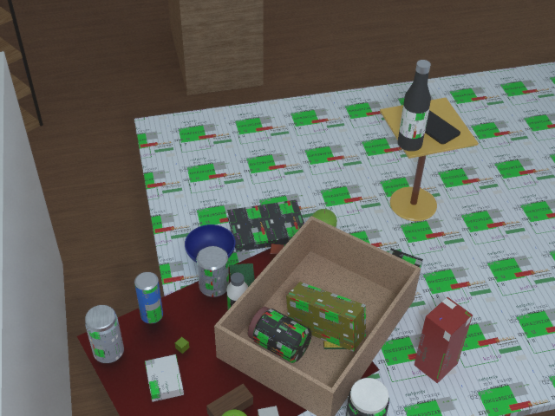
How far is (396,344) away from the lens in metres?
1.859

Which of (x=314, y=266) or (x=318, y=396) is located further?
(x=314, y=266)

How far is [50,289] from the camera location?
2371 millimetres

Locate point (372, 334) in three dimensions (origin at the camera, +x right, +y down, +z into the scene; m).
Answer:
(0.205, 0.272, 1.732)

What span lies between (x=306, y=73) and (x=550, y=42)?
1.194m

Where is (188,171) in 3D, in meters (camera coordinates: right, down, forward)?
(-0.250, -0.104, 2.260)

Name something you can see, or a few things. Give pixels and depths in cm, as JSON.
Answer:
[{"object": "block", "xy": [231, 401], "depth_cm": 171.2}, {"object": "box", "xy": [328, 315], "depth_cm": 176.7}]

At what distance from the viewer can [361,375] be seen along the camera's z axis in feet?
5.863

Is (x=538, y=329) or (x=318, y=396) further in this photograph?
(x=538, y=329)

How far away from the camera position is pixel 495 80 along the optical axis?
8.456 feet

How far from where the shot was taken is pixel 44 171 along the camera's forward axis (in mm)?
3146

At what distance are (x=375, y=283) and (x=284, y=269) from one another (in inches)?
9.20

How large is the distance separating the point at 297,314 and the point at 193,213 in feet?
1.567

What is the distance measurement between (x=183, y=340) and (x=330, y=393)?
0.386m

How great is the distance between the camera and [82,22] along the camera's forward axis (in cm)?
387.9

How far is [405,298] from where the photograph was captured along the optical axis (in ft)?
6.081

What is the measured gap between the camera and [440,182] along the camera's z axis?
2241 millimetres
